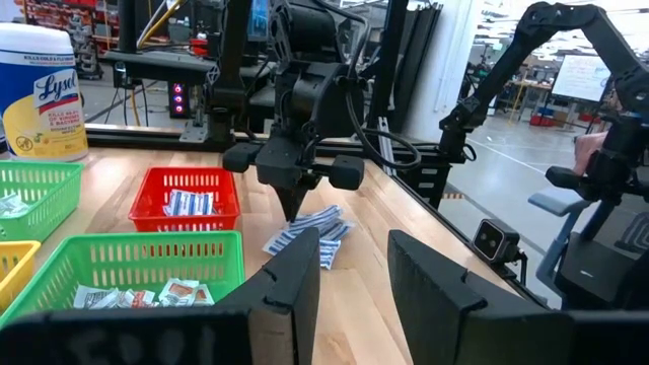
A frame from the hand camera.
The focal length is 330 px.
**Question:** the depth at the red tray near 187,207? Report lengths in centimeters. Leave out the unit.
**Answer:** 41.8

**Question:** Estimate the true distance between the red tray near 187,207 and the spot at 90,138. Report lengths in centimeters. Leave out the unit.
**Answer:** 37.7

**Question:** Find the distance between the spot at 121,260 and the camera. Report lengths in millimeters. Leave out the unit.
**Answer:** 304

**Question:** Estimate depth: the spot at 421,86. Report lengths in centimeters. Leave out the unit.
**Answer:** 334.7

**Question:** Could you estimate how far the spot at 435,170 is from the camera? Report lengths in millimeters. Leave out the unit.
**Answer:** 821

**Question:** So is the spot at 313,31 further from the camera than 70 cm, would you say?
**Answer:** Nope

